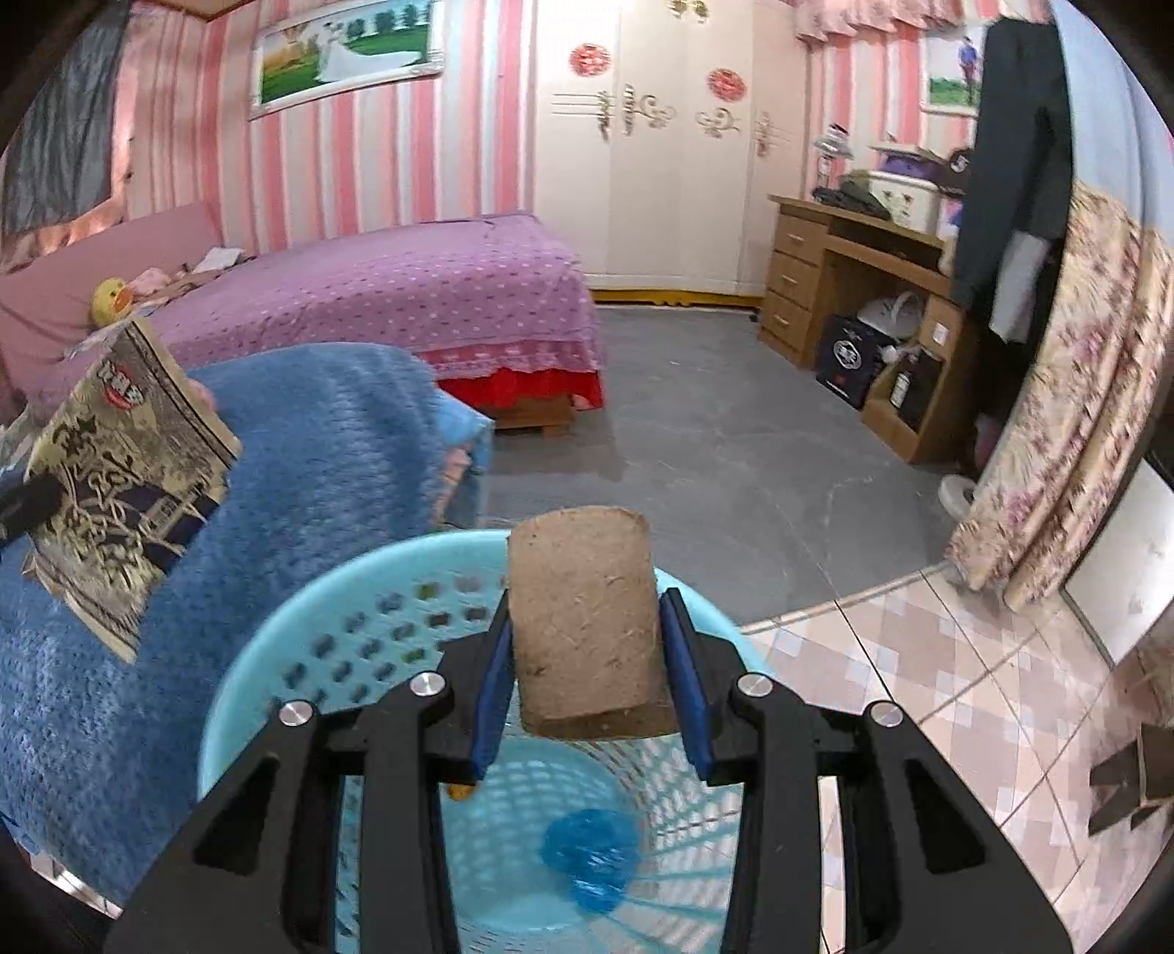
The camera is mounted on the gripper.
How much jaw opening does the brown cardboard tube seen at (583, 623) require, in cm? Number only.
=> 3.5
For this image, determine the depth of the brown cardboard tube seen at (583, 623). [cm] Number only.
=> 9.9
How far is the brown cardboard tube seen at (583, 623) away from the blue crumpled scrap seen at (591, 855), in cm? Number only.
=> 28.5
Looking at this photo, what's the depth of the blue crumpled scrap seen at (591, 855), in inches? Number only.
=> 9.8
